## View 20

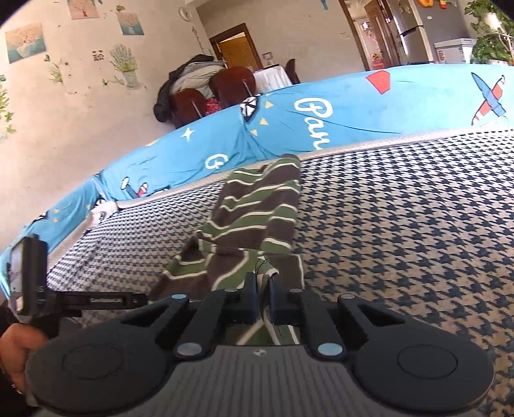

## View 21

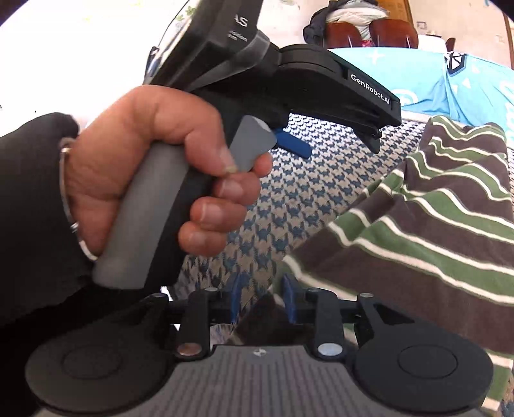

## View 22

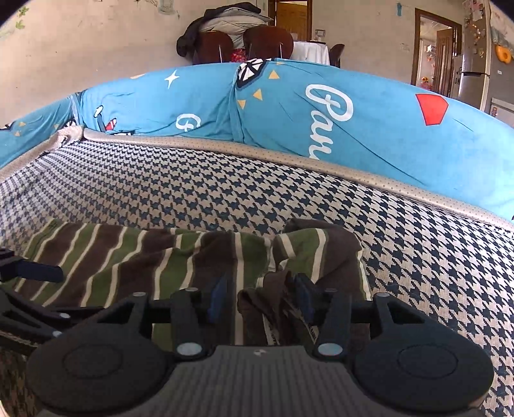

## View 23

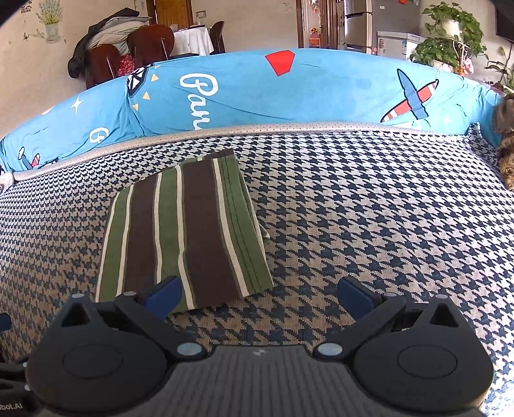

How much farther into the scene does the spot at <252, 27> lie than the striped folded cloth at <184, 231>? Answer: 268.4 cm
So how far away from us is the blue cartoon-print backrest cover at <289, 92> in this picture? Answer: 43.7 cm
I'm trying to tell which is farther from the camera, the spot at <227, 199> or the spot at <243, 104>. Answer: The spot at <243, 104>
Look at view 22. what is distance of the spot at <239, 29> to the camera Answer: 122.8 cm
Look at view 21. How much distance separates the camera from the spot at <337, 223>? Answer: 20.8 cm
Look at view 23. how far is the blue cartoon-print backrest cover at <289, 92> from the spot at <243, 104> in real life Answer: 9.8 cm
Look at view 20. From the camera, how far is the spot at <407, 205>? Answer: 27.7 cm
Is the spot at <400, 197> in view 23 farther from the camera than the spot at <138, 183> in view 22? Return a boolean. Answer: False
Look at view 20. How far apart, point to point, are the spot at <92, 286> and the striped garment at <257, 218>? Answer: 37.4 cm
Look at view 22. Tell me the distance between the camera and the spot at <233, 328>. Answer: 16.1 cm
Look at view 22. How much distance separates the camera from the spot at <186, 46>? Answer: 133.0 cm
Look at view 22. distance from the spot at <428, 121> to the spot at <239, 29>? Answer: 154.5 cm
